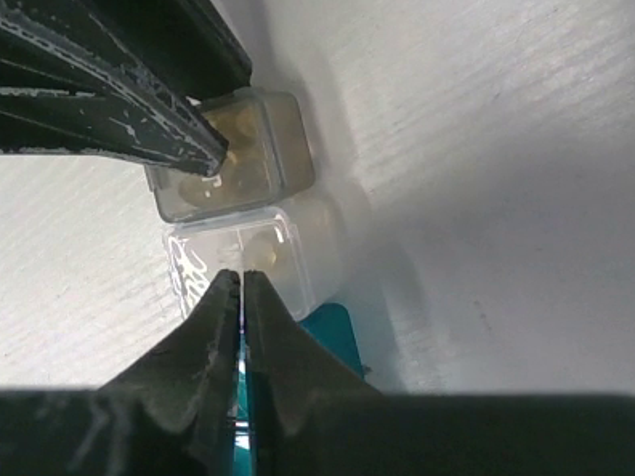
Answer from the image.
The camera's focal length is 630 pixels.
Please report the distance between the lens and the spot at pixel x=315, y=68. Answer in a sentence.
Along the camera's viewing axis, the spot at pixel x=315, y=68 is 0.16 m out.
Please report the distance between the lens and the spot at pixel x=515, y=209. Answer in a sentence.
Along the camera's viewing axis, the spot at pixel x=515, y=209 is 0.15 m out.
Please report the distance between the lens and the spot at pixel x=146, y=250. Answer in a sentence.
Along the camera's viewing axis, the spot at pixel x=146, y=250 is 0.20 m out.
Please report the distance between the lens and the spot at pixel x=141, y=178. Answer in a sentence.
Along the camera's viewing axis, the spot at pixel x=141, y=178 is 0.19 m out.
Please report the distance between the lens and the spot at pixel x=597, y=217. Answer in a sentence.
Along the camera's viewing axis, the spot at pixel x=597, y=217 is 0.14 m out.
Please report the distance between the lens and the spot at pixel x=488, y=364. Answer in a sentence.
Along the camera's viewing axis, the spot at pixel x=488, y=364 is 0.16 m out.
